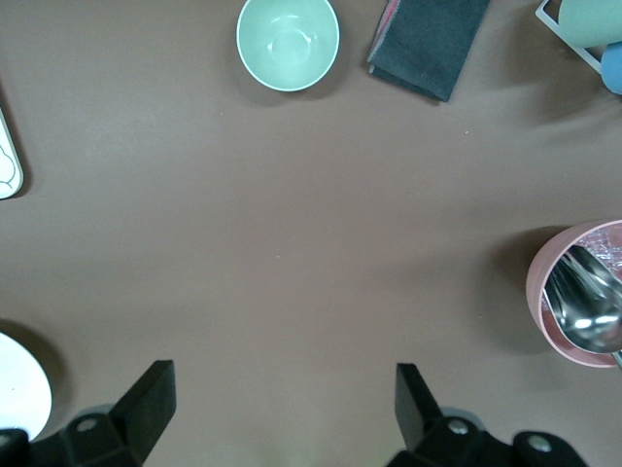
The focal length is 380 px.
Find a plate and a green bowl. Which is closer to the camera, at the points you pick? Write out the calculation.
Plate: pixel (24, 384), depth ≈ 59.2 cm
Green bowl: pixel (288, 38), depth ≈ 47.6 cm
Compare the depths: 47.6 < 59.2
Closer to the camera: green bowl
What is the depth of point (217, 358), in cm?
59.1
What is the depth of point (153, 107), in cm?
50.6
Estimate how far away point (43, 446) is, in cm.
10.4
